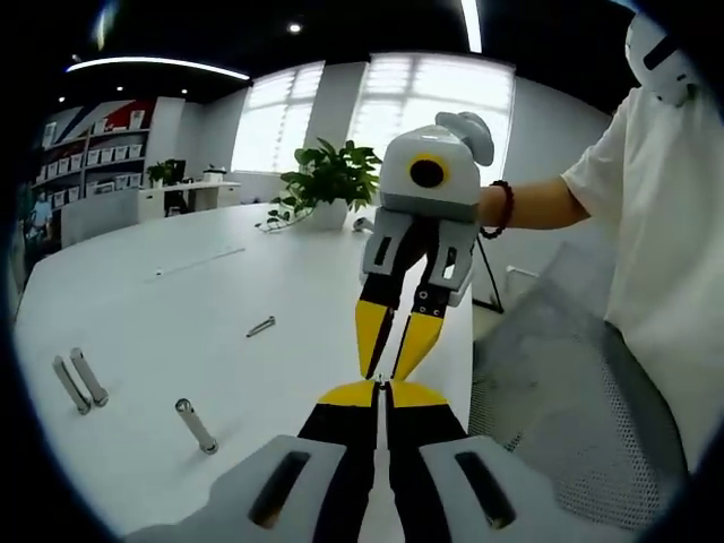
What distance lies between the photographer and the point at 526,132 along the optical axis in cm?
172.9

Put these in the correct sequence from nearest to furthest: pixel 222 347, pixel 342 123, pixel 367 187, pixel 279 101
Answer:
pixel 222 347 → pixel 367 187 → pixel 342 123 → pixel 279 101

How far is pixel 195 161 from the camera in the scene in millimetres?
3732

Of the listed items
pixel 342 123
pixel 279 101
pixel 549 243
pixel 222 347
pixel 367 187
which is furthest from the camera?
pixel 279 101

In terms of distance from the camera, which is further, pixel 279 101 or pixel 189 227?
pixel 279 101

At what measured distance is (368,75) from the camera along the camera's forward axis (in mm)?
2197

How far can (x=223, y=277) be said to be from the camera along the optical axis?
402 mm

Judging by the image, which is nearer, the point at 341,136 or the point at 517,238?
the point at 517,238

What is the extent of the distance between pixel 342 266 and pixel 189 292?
35.9cm

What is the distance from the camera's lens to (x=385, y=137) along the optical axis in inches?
93.85

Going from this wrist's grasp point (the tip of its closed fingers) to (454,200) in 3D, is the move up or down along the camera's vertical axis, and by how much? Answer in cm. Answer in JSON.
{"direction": "up", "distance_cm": 11.1}

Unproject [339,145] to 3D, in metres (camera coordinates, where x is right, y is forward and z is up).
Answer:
(-0.460, 2.545, 1.568)

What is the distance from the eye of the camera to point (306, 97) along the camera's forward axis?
2582mm

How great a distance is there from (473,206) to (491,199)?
0.401 feet

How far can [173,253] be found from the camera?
438 mm

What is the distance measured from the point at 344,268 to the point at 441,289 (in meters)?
0.439

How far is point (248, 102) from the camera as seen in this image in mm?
2959

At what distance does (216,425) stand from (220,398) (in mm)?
34

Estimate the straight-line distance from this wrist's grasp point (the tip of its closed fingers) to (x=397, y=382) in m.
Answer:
0.013

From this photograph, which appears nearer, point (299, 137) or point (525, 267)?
point (525, 267)

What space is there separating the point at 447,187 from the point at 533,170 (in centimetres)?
243.5

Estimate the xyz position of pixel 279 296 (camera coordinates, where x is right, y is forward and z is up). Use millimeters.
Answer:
(-171, 391, -36)

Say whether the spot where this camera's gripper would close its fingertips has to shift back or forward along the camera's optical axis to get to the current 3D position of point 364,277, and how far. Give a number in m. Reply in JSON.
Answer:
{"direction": "forward", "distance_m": 0.056}

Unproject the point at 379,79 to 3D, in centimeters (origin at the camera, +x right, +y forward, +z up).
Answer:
(1.4, 217.5, 237.1)

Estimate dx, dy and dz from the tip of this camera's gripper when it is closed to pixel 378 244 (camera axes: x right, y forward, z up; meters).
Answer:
(-0.003, 0.062, 0.082)

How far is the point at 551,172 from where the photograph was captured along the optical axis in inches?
68.42

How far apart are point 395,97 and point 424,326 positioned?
2.929 metres
